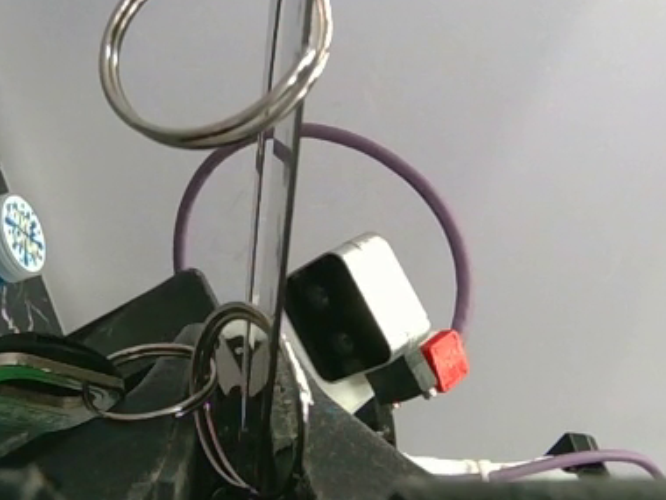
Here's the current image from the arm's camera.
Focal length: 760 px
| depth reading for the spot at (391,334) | 259 millimeters |
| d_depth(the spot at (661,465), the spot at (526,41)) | 104 millimeters |
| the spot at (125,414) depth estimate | 95 millimeters |
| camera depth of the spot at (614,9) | 689 millimeters |
